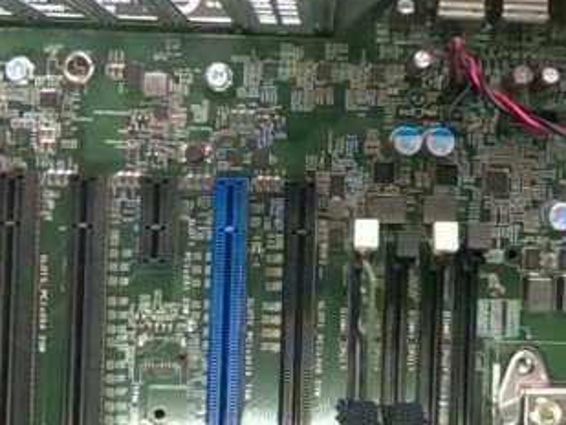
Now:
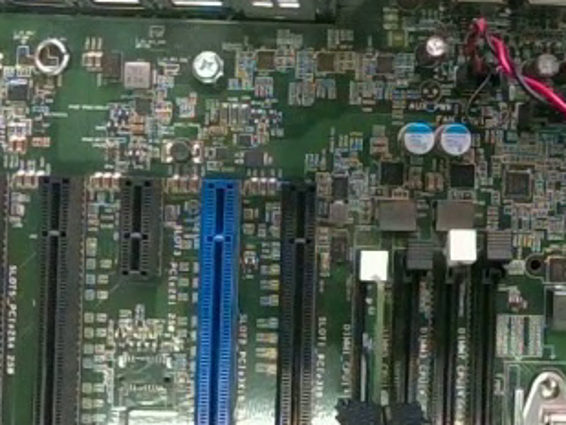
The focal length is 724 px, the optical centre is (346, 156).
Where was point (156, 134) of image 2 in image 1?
[172, 137]
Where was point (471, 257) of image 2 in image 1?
[454, 246]
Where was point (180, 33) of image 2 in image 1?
[194, 47]
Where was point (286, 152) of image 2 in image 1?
[289, 153]
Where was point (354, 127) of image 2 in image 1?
[350, 130]
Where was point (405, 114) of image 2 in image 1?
[396, 119]
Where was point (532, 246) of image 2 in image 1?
[509, 237]
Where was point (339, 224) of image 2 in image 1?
[336, 217]
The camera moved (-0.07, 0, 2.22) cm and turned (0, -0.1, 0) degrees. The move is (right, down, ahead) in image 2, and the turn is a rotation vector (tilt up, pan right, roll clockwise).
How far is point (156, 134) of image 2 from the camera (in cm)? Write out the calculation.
In image 1: (172, 137)
Lens distortion: small
Corrected for the turn = (172, 137) rotated by (0, 0.1, 0) degrees = (173, 137)
Shift in x = 173 - 156 = 17 px
Pixels from centre = 173 - 346 = -173 px
Depth = (focal length * move right - pixels from centre * move ahead) / shift = (724 * (-0.07) - (-173) * 2.22) / 17 = (-50.68 - (-384.06)) / 17 = 333.38 / 17 = 19.6 cm
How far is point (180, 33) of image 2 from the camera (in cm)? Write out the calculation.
In image 1: (194, 47)
Lens distortion: small
Corrected for the turn = (194, 47) rotated by (0, 0.1, 0) degrees = (195, 47)
Shift in x = 195 - 180 = 15 px
Pixels from centre = 195 - 346 = -151 px
Depth = (focal length * move right - pixels from centre * move ahead) / shift = (724 * (-0.07) - (-151) * 2.22) / 15 = (-50.68 - (-335.22)) / 15 = 284.54 / 15 = 19.0 cm
